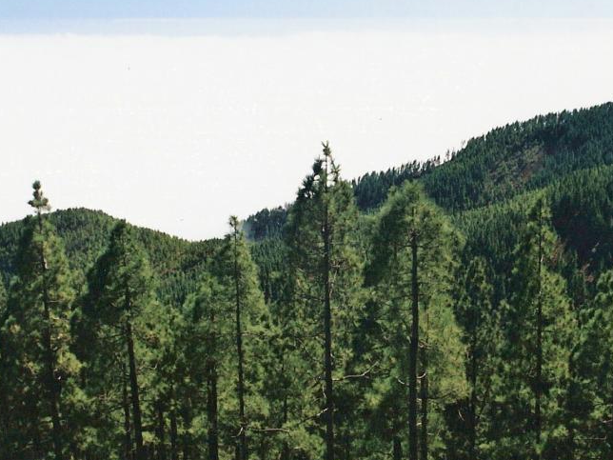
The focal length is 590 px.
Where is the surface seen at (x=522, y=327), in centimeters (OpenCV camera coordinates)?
(1004, 452, 2654)

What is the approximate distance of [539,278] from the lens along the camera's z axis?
2552cm

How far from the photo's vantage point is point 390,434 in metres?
25.7

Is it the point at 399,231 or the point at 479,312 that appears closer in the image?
the point at 399,231

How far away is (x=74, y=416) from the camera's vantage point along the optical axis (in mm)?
31904

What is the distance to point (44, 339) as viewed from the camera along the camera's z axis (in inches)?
1102

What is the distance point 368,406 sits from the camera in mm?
26554

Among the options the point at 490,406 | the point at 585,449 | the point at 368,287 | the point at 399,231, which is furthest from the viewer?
the point at 490,406

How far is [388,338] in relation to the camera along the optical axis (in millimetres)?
20965

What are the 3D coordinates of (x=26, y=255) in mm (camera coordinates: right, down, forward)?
(-12360, 1189, 27412)

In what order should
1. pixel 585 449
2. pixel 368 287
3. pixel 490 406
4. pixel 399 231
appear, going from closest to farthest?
pixel 399 231
pixel 368 287
pixel 585 449
pixel 490 406

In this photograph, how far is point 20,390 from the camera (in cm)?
3504

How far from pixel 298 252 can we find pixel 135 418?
39.9ft

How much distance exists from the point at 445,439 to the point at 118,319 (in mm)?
21462

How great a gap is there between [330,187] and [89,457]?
23902mm

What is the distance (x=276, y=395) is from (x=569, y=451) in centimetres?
1569

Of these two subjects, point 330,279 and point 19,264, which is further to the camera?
point 19,264

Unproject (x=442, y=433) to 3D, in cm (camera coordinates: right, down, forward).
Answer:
(664, 999, 2802)

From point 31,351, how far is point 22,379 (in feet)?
9.59

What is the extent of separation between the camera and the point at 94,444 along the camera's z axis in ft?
107

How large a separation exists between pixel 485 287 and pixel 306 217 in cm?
1543

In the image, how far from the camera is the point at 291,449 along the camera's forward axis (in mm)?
31785
